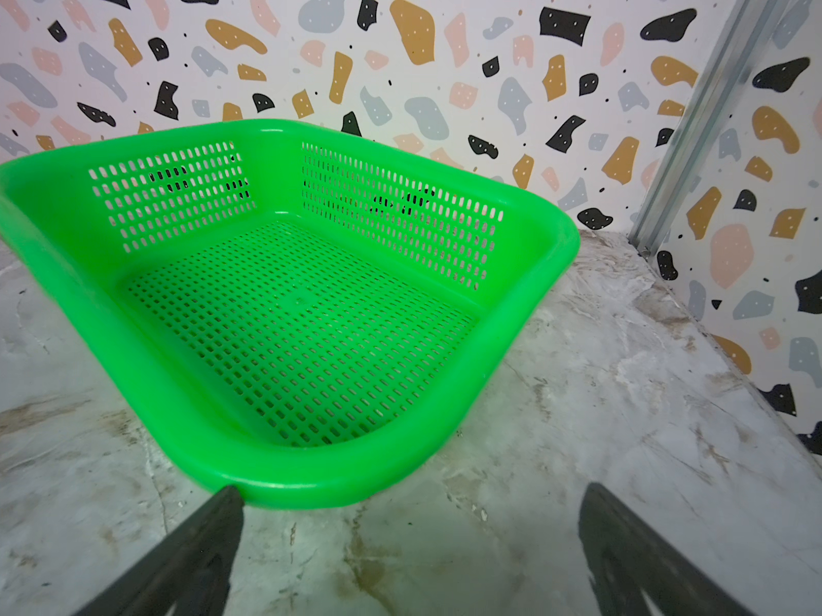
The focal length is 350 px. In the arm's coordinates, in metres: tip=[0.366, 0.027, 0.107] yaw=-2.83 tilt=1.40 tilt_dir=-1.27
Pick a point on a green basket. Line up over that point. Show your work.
Green basket: at (298, 285)
Where the gripper would land: (396, 612)
Gap right in the image ≈ -0.096 m
Gap up in the image ≈ 0.218 m
Image right, in the arm's axes = (cos(yaw), sin(yaw)) = (cos(-2.83), sin(-2.83)) = (-0.952, -0.307)
Image up, in the arm's axes = (-sin(yaw), cos(yaw)) = (0.307, -0.952)
Move = gap right · image right + gap up · image up = -0.096 · (-0.952, -0.307) + 0.218 · (0.307, -0.952) = (0.158, -0.178) m
Target = tip + move = (0.366, 0.027) + (0.158, -0.178) = (0.524, -0.151) m
Length of the move = √(0.158² + (-0.178)²) = 0.238 m
Lined up to begin with (within 0.02 m)? 0.238 ≥ 0.02, so no
